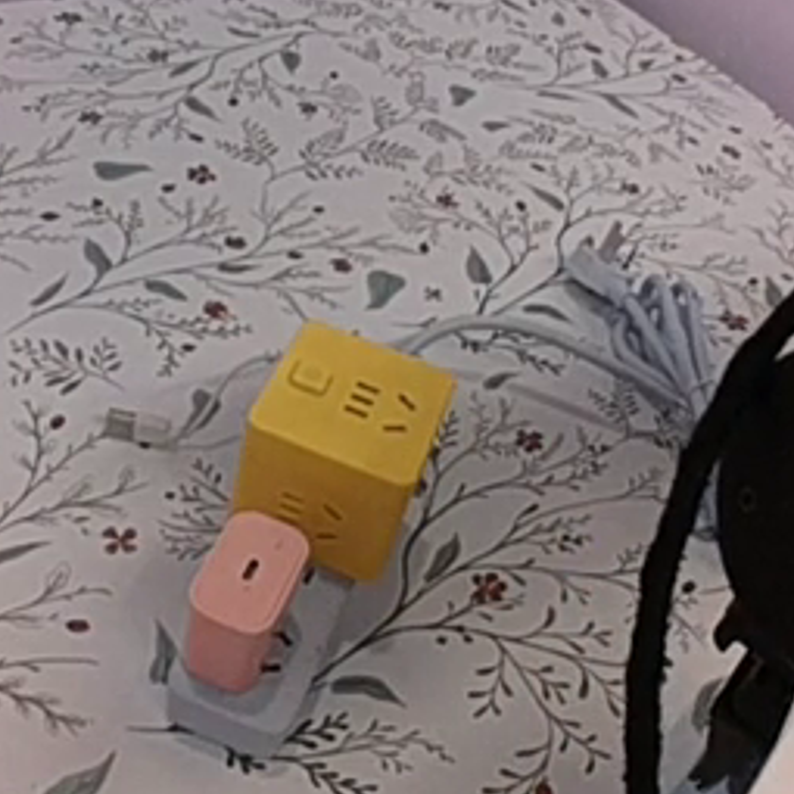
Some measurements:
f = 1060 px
Q1. What's the minimum gripper opening that fits around the pink plug? Answer in a sentence.
A1. The physical width of the pink plug comes out to 2.9cm.

Q2. Quick one: depth of the yellow cube? Answer in a sentence.
A2. The camera is separated from the yellow cube by 35.0cm.

